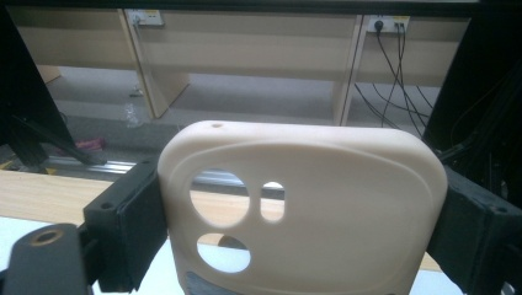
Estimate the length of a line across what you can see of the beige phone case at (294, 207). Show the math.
Actual size ≈ 8.0 cm
Edge pixels: (165, 207), (441, 207)
Apparent size = 441 - 165 = 276 px
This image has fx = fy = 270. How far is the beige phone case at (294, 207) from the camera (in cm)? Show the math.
Depth = focal length * actual size / apparent size = 270 * 8.0 / 276 = 7.8 cm
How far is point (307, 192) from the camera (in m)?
0.074
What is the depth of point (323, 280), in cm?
8.3
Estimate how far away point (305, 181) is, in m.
0.073
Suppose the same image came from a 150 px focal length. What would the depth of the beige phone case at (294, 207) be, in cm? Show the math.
Depth = focal length * actual size / apparent size = 150 * 8.0 / 276 = 4.3 cm
